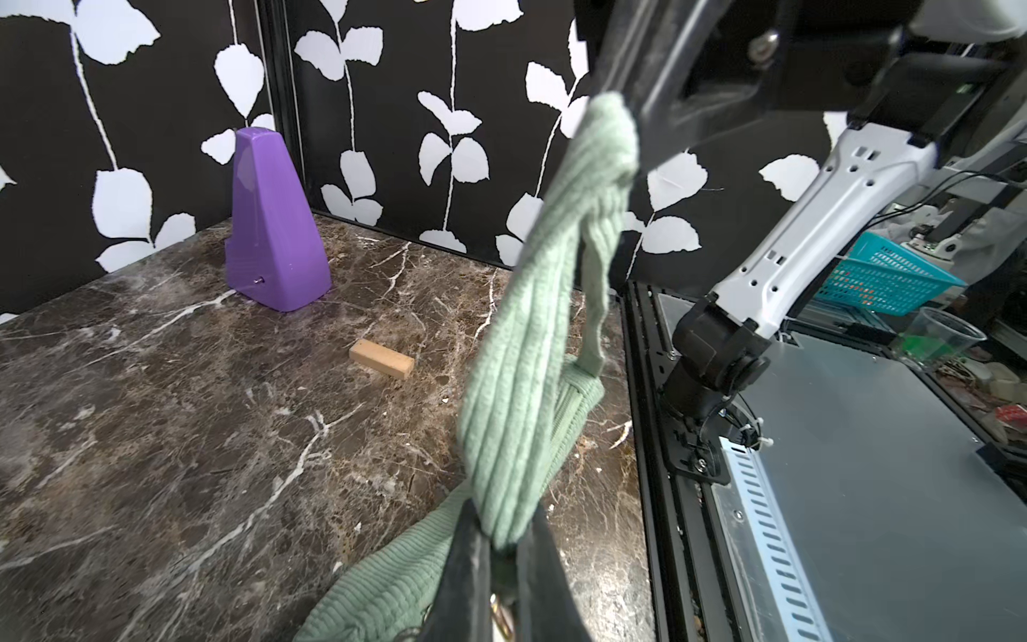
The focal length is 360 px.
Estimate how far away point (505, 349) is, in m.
0.075
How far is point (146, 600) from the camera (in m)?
0.245
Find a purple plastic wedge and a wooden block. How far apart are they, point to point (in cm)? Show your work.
Purple plastic wedge: at (276, 261), depth ≈ 44.7 cm
Wooden block: at (372, 355), depth ≈ 43.6 cm
Offset in the image plane ≈ 16.4 cm
Depth offset = 44.7 − 43.6 = 1.1 cm
Straight-line distance = √(offset in the image plane² + depth offset²) = √(16.4² + 1.1²) = 16.4 cm
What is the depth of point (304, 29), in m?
0.628
